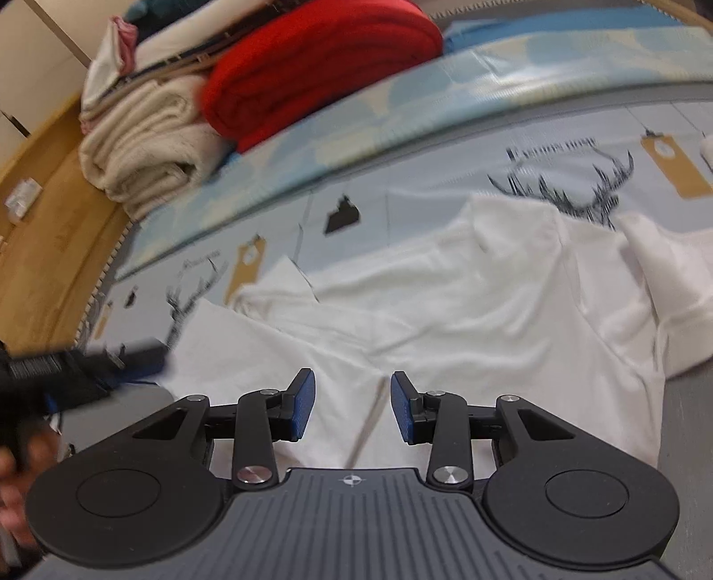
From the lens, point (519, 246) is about 0.290 m away.
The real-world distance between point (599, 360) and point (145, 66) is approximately 1.136 m.
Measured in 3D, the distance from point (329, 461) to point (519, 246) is 0.263 m.
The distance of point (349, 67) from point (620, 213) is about 0.599 m.
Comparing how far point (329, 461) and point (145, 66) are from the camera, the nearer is point (329, 461).
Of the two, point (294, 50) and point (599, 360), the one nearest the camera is point (599, 360).
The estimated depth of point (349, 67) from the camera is 0.585 m.
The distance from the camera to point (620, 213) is 0.246 m.
